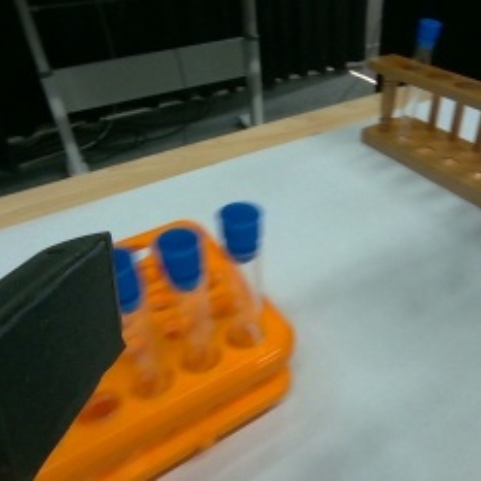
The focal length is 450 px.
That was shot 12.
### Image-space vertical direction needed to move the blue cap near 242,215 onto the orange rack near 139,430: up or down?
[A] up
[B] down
B

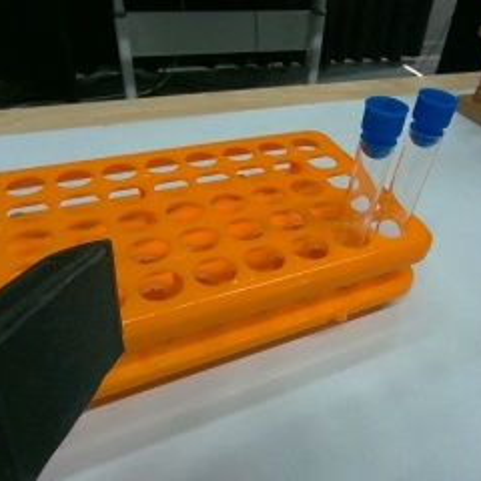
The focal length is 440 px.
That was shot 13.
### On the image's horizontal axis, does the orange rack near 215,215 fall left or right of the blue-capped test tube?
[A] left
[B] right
A

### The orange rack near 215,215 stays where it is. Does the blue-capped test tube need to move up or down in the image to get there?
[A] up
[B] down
B

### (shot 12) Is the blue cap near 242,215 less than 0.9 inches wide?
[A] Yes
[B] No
A

